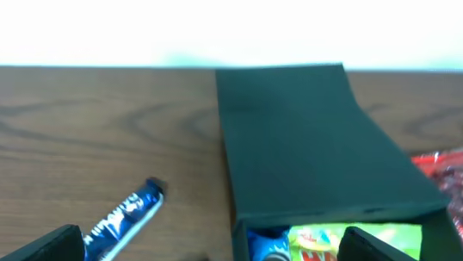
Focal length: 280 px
Determine if the blue stick wrapper near 122,220 is positioned left of the end effector. Write 1 for yes and 0 for no. -> 1
How much reach is still needed along the approach axis to get level with the blue stick wrapper near 122,220? Report lengths in m. No need to be exact. -> The forward offset of the blue stick wrapper near 122,220 from the gripper's fingertips along the gripper's axis is 0.17m.
